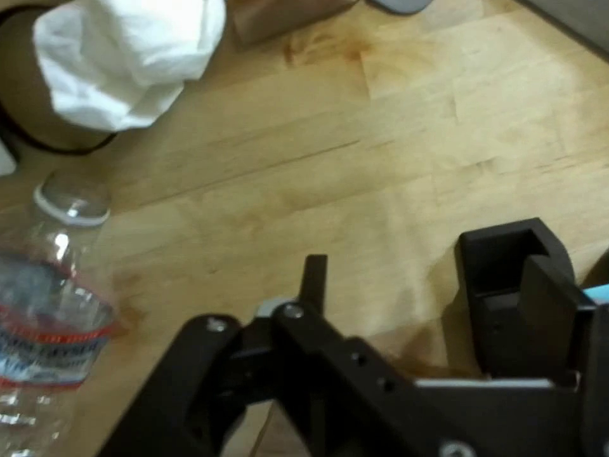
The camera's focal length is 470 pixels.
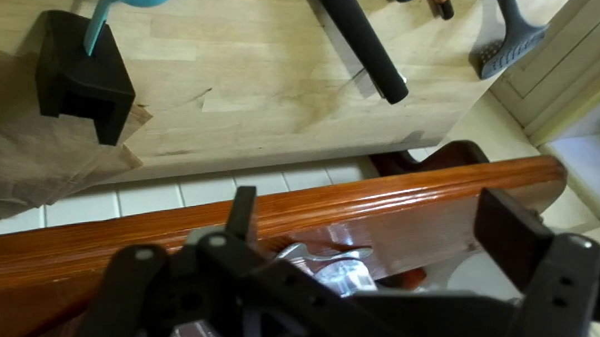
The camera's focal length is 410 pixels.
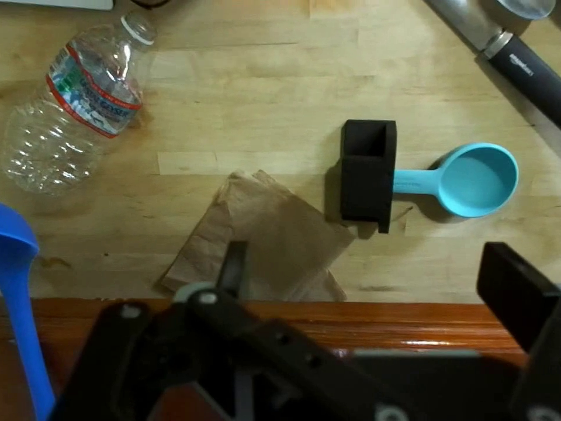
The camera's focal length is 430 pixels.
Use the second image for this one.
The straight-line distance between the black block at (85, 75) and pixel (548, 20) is 0.549 m.
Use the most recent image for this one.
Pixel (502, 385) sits 0.086 m from the camera.
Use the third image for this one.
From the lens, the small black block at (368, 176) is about 0.374 m away.
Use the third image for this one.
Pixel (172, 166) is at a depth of 0.421 m.
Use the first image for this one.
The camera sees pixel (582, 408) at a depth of 0.076 m.
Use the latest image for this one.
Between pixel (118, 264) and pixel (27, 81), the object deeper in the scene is pixel (118, 264).
